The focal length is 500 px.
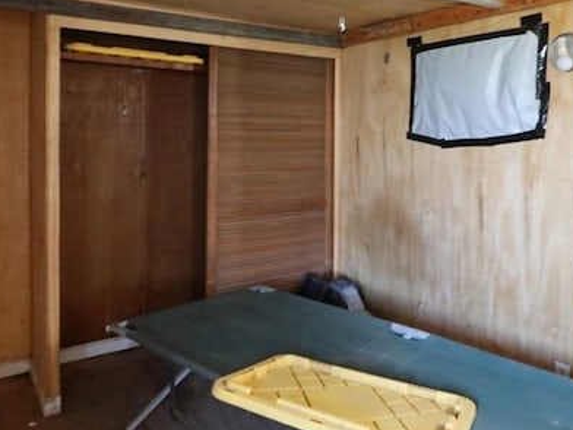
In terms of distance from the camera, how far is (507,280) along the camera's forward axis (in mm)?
2474

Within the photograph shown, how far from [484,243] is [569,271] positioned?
0.45m

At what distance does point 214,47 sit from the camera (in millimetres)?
2956

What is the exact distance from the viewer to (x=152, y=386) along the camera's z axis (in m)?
2.92

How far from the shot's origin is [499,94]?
2.41 meters

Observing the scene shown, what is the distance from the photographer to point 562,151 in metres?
2.20

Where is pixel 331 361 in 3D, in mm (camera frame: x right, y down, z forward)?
(176, 551, 1930)

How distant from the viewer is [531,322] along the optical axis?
2.39 meters

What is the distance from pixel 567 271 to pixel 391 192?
1167mm

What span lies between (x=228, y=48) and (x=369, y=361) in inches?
79.5

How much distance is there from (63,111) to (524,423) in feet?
9.49

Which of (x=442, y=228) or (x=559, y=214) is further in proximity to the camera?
(x=442, y=228)

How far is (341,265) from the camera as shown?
3.55m

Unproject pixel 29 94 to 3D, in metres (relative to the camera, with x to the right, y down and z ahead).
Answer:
(-1.45, -0.70, 2.94)

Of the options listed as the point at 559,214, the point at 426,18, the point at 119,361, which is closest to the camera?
the point at 559,214

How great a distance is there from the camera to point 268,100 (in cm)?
318

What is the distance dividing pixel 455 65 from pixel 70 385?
8.99 ft

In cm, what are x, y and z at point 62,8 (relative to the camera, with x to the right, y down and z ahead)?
(-109, -101, 247)

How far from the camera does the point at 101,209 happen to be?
3298mm

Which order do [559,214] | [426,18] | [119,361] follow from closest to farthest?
[559,214], [426,18], [119,361]

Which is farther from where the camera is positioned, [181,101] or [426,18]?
[181,101]

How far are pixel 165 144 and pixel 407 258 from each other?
1.77m
